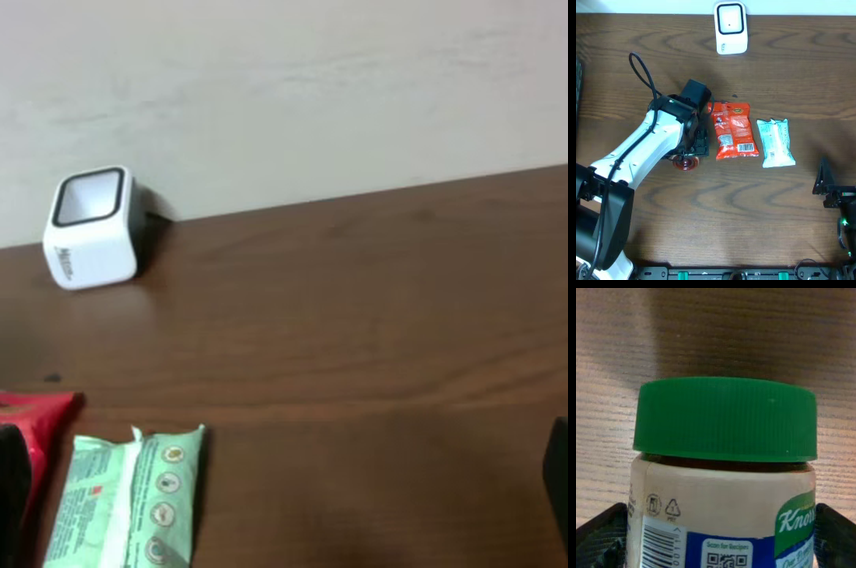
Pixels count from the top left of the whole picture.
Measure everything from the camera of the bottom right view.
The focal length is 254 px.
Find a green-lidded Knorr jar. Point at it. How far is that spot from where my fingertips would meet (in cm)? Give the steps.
Where the fingertips would meet: at (714, 517), depth: about 9.5 cm
Green-lidded Knorr jar: at (723, 474), depth: about 6.6 cm
Forward = object depth - fingertip depth = 6.6 - 9.5 = -2.9 cm
Right of the fingertips: about 0.3 cm
Down from the fingertips: about -2.1 cm
Straight-line distance = sqrt(forward^2 + right^2 + down^2) = sqrt((-2.9)^2 + 0.3^2 + (-2.1)^2) = 3.6 cm
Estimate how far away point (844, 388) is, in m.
0.13
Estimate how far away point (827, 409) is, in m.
0.13
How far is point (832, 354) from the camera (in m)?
0.12
